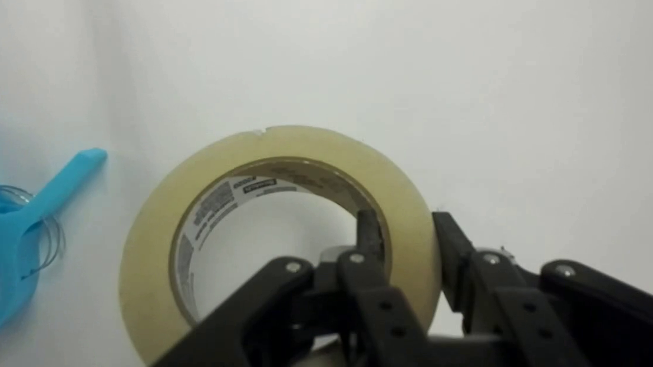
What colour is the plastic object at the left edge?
The plastic object at the left edge is blue.

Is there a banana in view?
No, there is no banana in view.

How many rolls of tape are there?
There is one roll of tape.

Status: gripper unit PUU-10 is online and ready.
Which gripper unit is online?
Gripper unit PUU-10 is online.

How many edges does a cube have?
A cube has twelve edges.

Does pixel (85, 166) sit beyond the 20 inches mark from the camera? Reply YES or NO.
NO

